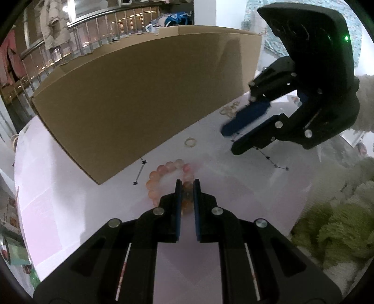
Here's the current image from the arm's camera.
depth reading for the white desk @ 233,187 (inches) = 5.1
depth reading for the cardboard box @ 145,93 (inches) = 4.3
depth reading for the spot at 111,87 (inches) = 3.4
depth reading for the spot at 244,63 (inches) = 6.9
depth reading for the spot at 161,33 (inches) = 9.9
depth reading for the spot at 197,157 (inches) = 6.1
